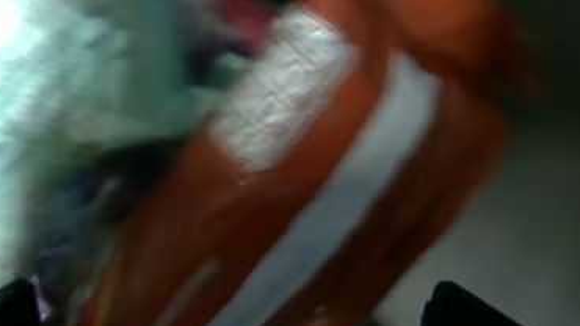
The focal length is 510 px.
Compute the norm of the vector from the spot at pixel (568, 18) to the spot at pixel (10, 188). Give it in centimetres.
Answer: approximately 13.7 centimetres
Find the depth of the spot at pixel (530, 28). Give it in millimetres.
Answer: approximately 139 millimetres
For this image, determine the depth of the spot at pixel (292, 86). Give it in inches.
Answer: approximately 2.9 inches
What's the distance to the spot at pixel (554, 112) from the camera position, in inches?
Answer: approximately 5.6 inches
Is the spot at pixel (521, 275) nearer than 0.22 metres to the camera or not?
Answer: yes
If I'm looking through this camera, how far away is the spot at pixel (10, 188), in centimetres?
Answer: approximately 7.9 centimetres
